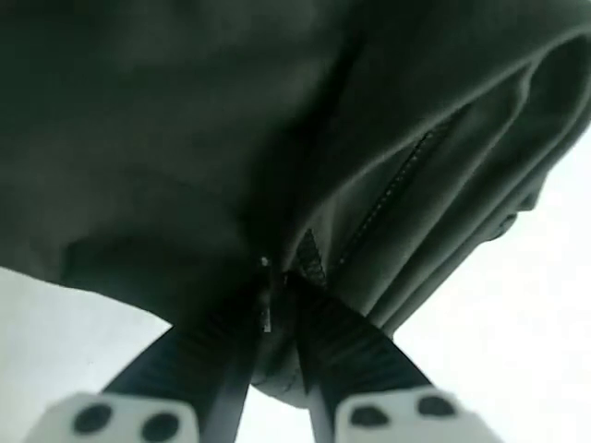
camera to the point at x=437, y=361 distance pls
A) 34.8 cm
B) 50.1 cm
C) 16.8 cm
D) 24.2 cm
C) 16.8 cm

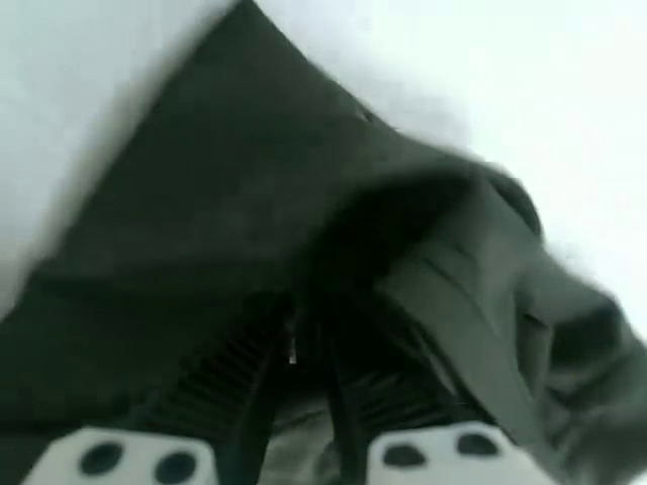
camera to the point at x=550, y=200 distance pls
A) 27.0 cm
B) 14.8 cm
B) 14.8 cm

